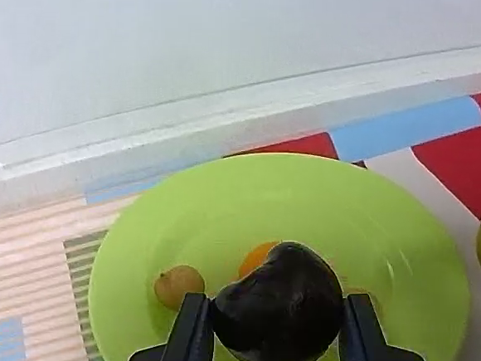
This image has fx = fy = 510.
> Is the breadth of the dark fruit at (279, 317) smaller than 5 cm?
Yep
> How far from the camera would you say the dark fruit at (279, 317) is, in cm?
Roughly 10.6 cm
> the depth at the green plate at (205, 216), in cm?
Roughly 33.2 cm
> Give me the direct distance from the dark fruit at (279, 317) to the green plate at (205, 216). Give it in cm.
Roughly 23.1 cm
